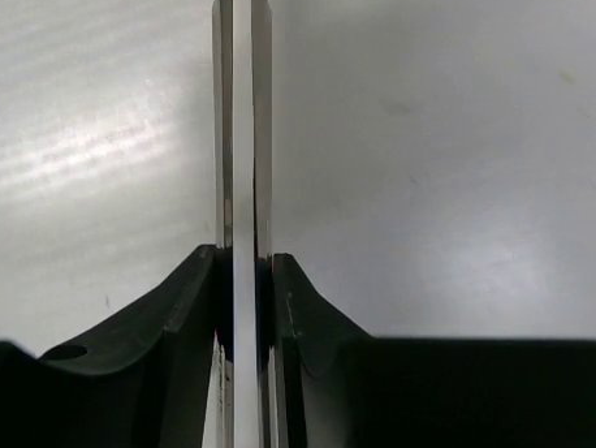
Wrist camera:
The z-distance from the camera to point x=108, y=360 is 7 centimetres.
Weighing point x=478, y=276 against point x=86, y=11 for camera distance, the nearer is point x=86, y=11.
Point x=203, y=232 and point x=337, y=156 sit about 5 centimetres from each other.
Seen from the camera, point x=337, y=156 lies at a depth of 16 centimetres.
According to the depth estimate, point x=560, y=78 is 16 centimetres from the camera.
